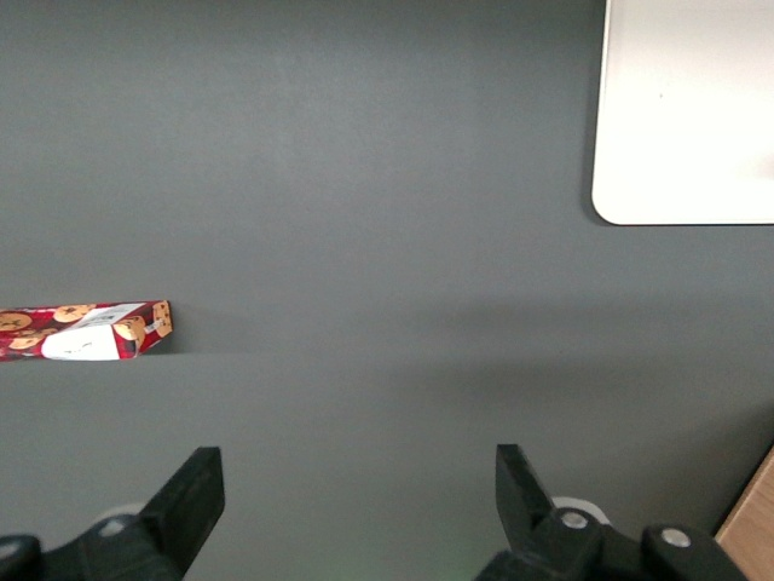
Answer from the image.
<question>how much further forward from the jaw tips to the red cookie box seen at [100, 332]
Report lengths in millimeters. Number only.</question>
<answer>331</answer>
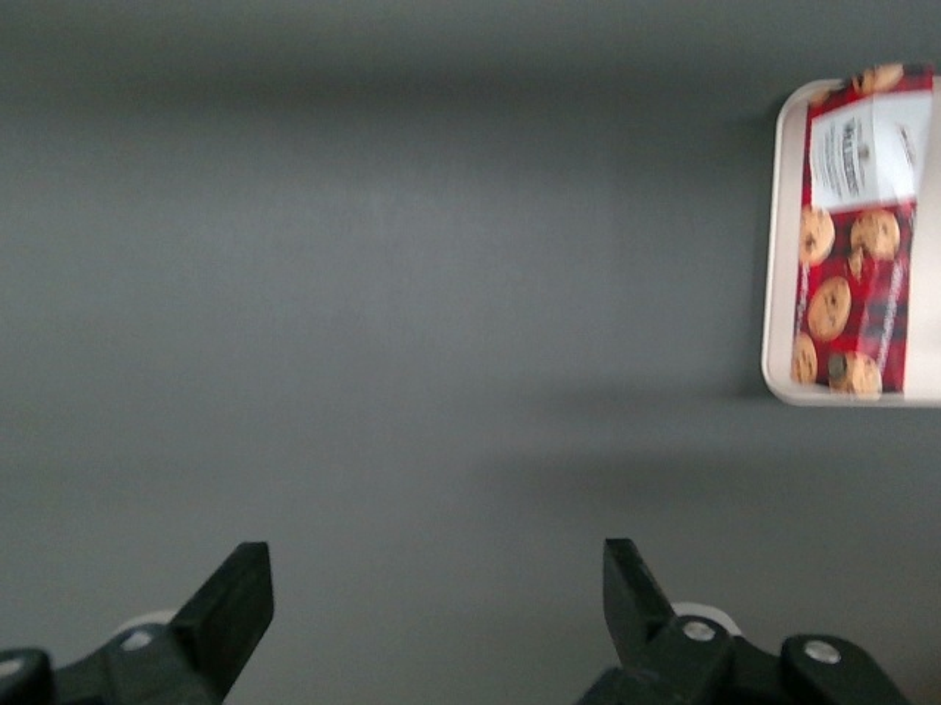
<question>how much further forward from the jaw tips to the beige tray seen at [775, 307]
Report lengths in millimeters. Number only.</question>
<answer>346</answer>
